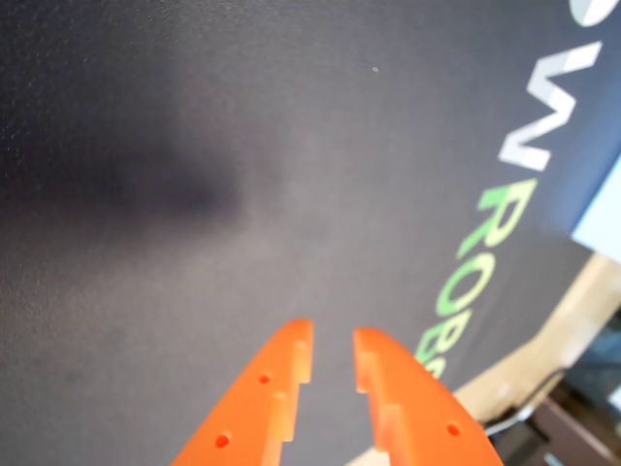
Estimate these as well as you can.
Seen from the camera, which is farther off, the lettering seen at (x=484, y=234) or the spot at pixel (x=148, y=230)? Answer in JSON.
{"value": "lettering seen at (x=484, y=234)"}
Is the spot at pixel (x=135, y=225) nearer to the point the photo was taken from than the spot at pixel (x=513, y=194)? Answer in JSON.
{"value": true}
Which has the larger distance to the camera, the spot at pixel (x=39, y=242) or the spot at pixel (x=408, y=111)? Answer in JSON.
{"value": "spot at pixel (x=408, y=111)"}
